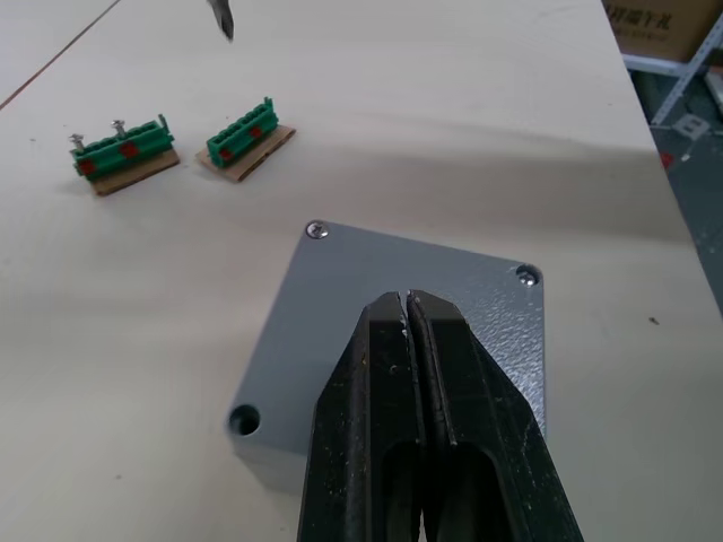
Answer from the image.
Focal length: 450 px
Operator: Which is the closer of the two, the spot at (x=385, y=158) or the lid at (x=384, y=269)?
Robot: The lid at (x=384, y=269).
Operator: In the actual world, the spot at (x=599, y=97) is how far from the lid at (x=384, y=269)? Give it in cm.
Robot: Just about 26.9 cm.
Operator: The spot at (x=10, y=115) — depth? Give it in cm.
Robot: Looks like 25.8 cm.
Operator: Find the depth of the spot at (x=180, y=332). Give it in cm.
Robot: I'd estimate 18.1 cm.
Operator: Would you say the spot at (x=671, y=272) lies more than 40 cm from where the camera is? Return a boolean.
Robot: false
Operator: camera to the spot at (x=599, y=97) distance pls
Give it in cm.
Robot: 31.3 cm.
